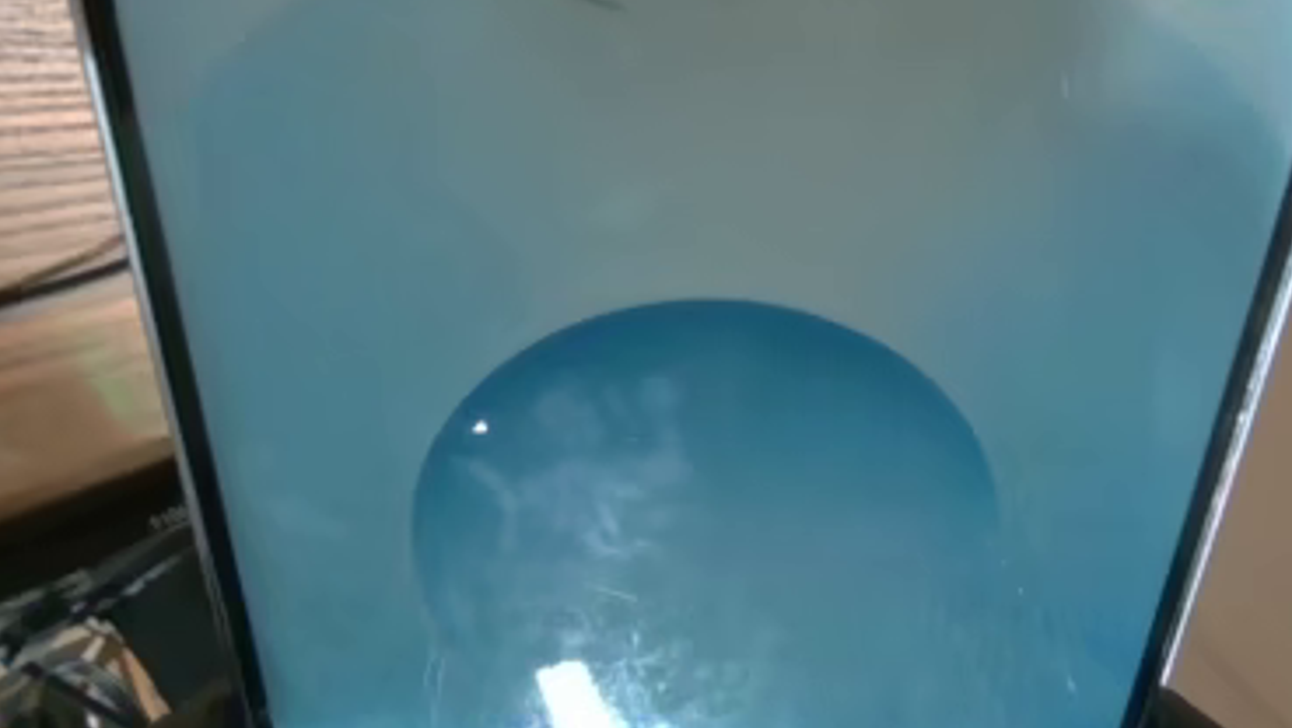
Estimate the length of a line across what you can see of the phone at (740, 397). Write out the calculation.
Physical span ≈ 6.8 cm
Opposite edges: (169, 397), (1251, 397)
Apparent span = 1251 − 169 = 1082 px
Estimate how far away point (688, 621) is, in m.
0.08
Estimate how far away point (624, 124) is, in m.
0.06
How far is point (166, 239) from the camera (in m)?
0.07
